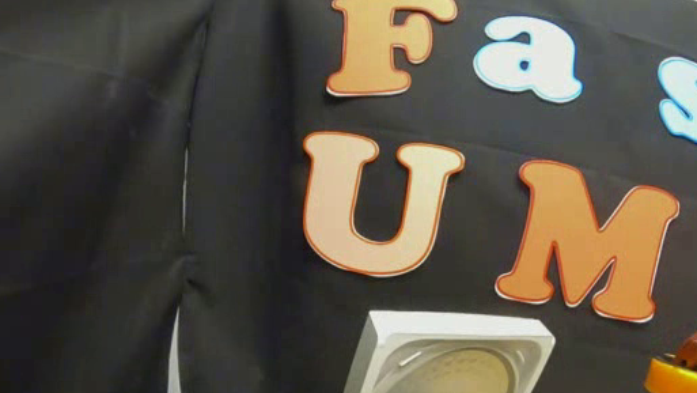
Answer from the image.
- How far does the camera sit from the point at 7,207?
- 47.5 cm
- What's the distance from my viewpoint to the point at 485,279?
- 79.5 cm
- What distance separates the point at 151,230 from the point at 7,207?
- 36.9 cm
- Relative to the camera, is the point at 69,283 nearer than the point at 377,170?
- Yep
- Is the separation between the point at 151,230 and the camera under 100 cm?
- Yep
